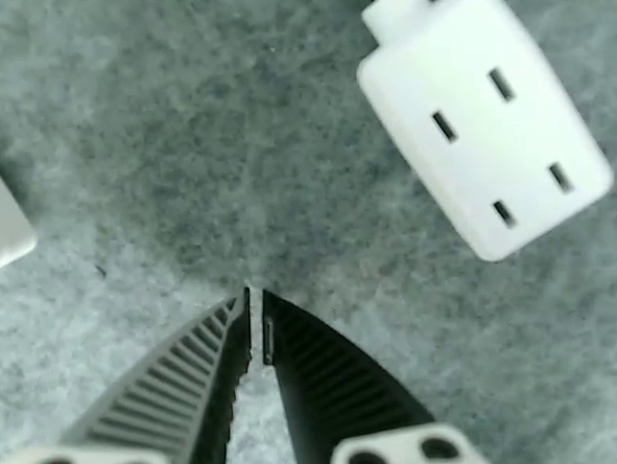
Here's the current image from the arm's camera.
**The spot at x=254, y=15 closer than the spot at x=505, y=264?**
yes

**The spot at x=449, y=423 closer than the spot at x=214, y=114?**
no

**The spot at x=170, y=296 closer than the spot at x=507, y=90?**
no

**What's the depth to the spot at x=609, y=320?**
5.1 in

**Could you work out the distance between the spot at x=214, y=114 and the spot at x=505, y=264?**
3.2 in

